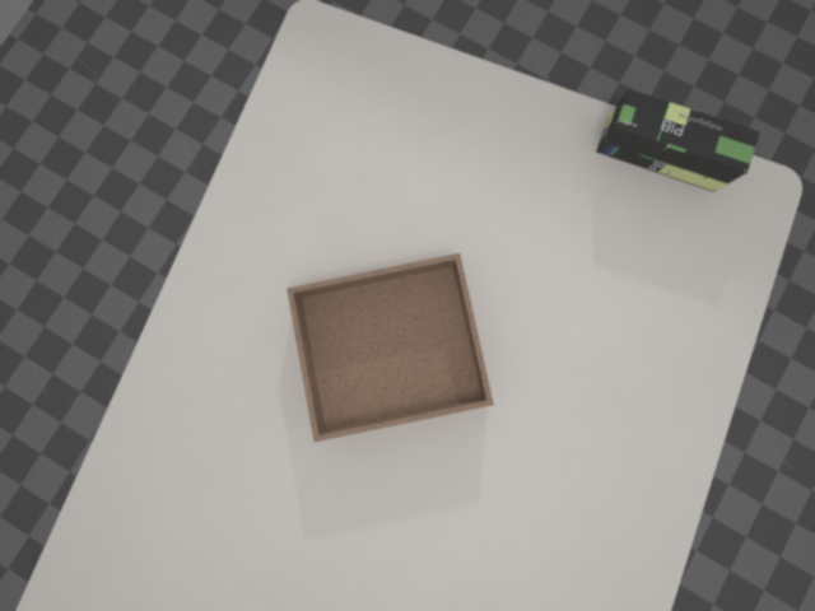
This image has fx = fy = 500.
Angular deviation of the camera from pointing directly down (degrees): 7
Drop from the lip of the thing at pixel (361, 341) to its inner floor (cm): 2.2
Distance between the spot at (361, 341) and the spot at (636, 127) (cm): 20.2
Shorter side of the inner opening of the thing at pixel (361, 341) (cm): 8.1
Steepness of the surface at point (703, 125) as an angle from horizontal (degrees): 0
